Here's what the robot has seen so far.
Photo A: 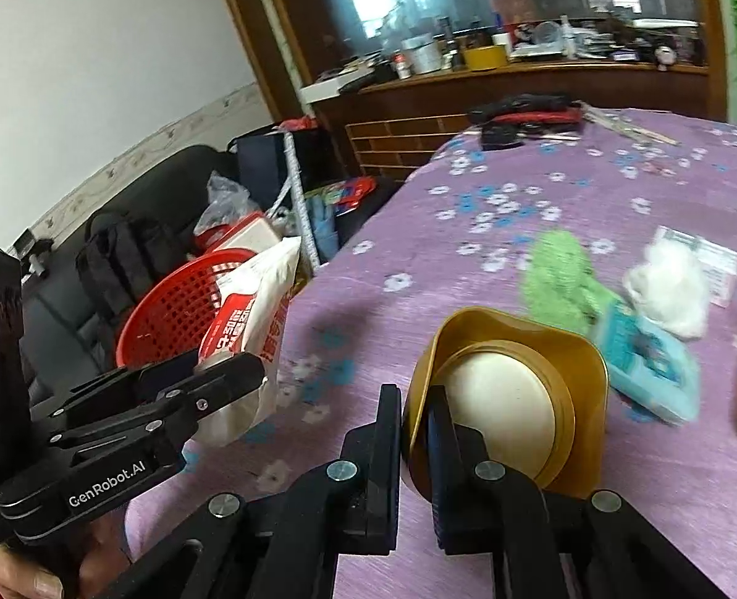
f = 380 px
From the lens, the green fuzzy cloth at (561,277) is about 21.4 cm away.
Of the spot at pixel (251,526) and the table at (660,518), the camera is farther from the table at (660,518).
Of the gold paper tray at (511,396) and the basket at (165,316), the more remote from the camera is the basket.
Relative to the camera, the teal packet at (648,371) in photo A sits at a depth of 15.5 cm.
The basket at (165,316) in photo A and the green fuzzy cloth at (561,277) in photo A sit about 45.8 cm from each other.
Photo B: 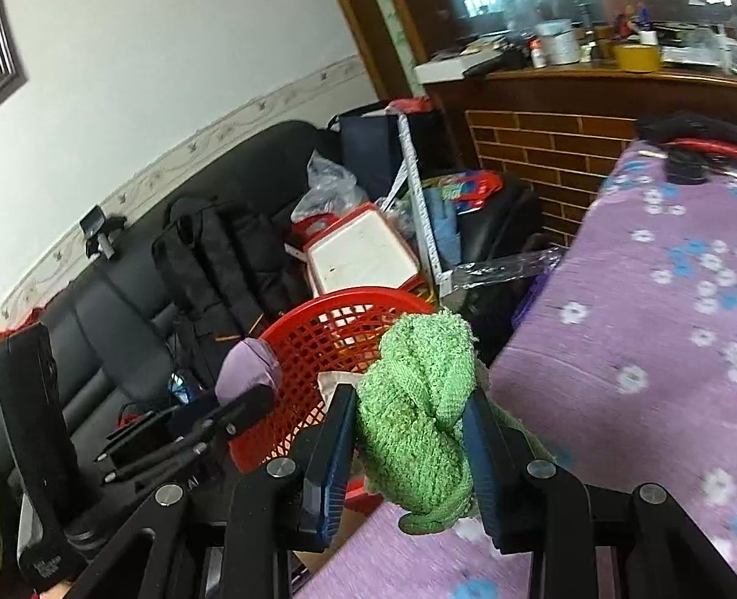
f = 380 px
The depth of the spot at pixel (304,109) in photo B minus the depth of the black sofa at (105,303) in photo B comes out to 45.1 cm.
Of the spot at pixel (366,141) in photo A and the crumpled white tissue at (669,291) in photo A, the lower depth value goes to the crumpled white tissue at (669,291) in photo A.
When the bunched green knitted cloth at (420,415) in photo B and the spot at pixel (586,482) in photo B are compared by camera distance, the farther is the spot at pixel (586,482) in photo B.
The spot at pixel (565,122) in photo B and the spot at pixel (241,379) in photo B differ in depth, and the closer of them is the spot at pixel (241,379) in photo B.
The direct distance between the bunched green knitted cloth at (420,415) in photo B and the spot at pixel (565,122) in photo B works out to 91.2 cm.
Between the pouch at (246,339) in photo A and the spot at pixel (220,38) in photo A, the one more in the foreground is the pouch at (246,339) in photo A.
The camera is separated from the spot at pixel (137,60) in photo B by 92.1 cm.
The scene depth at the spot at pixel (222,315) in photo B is 80.8 cm.
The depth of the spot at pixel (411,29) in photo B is 94.3 cm.
